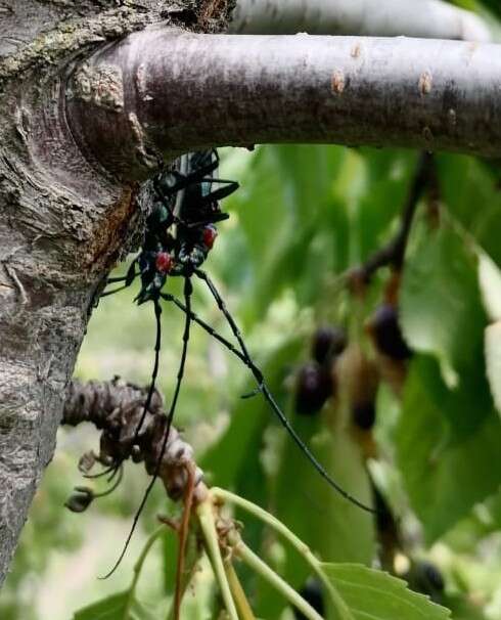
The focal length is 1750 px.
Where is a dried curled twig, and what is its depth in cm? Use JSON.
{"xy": [121, 432], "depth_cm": 31.9}
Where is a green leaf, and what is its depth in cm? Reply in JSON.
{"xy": [443, 302], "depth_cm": 42.2}
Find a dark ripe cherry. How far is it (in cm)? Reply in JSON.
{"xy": [389, 333], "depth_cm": 44.9}
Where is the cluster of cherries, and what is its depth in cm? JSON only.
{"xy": [325, 368], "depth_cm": 44.6}
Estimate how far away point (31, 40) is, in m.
0.272
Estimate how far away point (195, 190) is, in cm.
31.1
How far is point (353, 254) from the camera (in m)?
0.508
